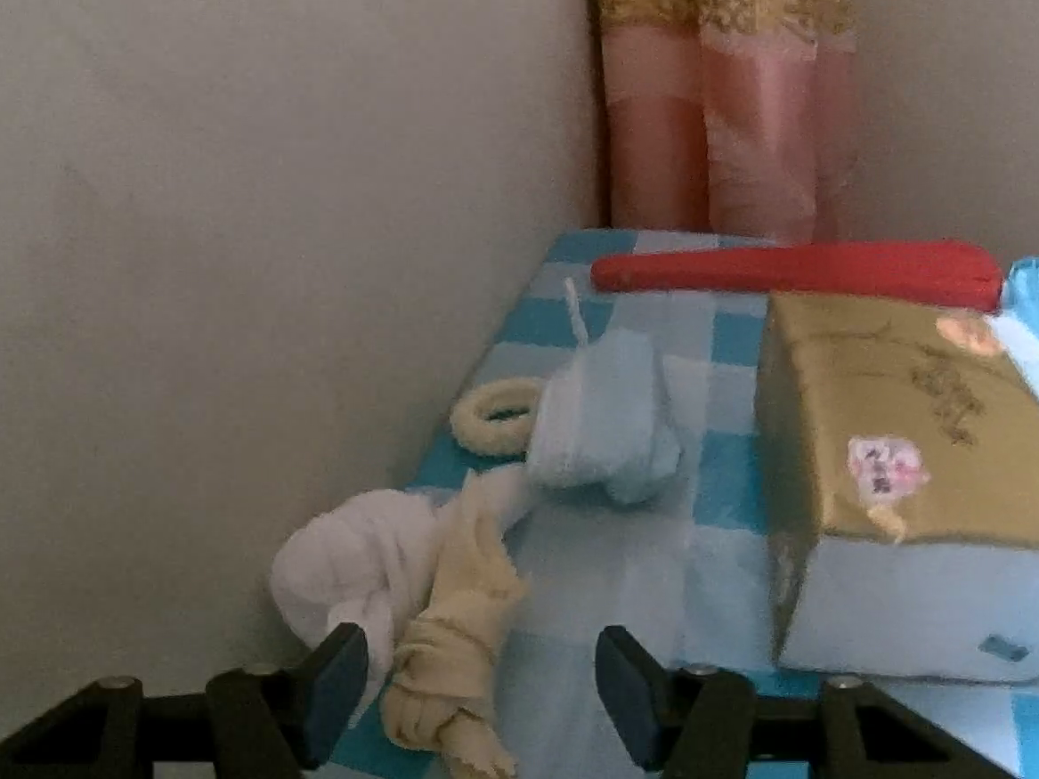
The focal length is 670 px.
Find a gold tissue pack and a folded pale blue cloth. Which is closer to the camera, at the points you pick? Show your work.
Gold tissue pack: pixel (901, 472), depth ≈ 14.0 cm
Folded pale blue cloth: pixel (603, 427), depth ≈ 21.2 cm
Depths: 14.0 < 21.2
Closer: gold tissue pack
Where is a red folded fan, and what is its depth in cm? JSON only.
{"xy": [794, 271], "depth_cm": 35.0}
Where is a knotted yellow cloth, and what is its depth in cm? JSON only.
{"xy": [460, 659], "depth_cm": 16.3}
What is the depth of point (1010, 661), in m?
0.142
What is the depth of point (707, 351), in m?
0.309
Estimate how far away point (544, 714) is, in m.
0.173
